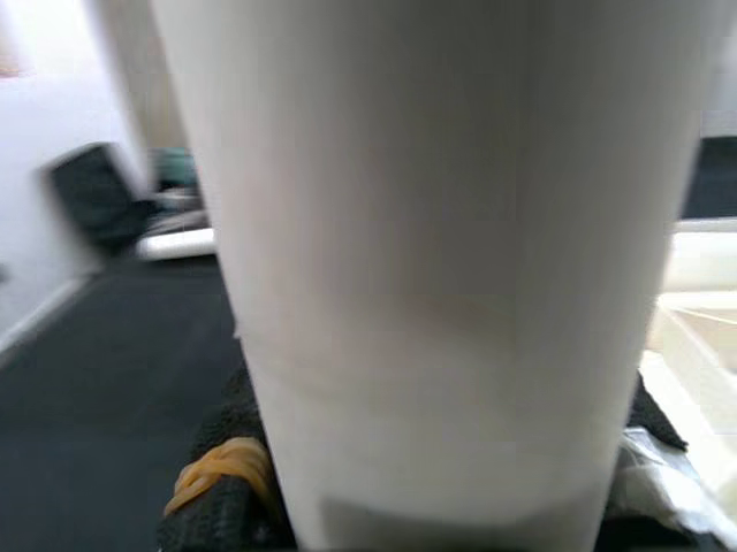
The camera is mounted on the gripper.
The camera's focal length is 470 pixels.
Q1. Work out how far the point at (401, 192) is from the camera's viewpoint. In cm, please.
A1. 4.4 cm.

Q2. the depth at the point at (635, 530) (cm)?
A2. 6.4 cm.

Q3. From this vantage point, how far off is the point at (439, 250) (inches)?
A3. 1.8 in.

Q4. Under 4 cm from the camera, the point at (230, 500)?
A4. No.

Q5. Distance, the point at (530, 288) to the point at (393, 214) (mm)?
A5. 17 mm.

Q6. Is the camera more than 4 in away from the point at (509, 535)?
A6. No.

